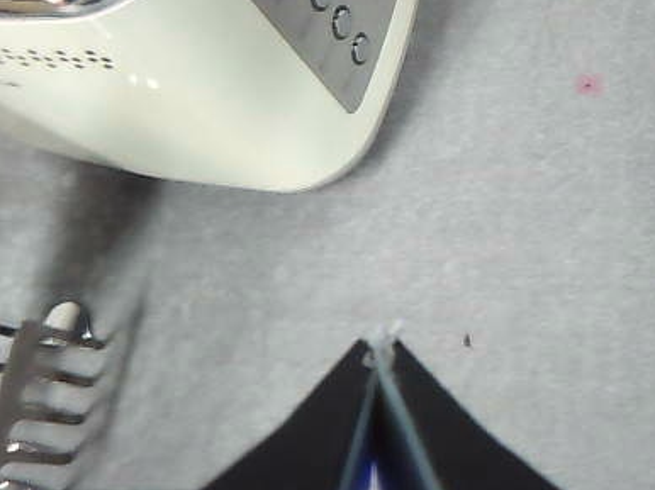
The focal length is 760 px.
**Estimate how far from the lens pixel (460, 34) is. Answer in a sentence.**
Measured from the camera, pixel (460, 34) is 38.5 cm away.

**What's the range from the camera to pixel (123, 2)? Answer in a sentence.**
The camera is separated from pixel (123, 2) by 23.9 cm.

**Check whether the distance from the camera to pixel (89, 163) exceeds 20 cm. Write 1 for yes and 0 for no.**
1

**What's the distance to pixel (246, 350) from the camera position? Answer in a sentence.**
The estimated depth of pixel (246, 350) from the camera is 38.4 cm.

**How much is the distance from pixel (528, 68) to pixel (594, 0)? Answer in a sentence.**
The 3D distance between pixel (528, 68) and pixel (594, 0) comes to 4.6 cm.

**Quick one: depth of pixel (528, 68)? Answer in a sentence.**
The estimated depth of pixel (528, 68) from the camera is 36.3 cm.

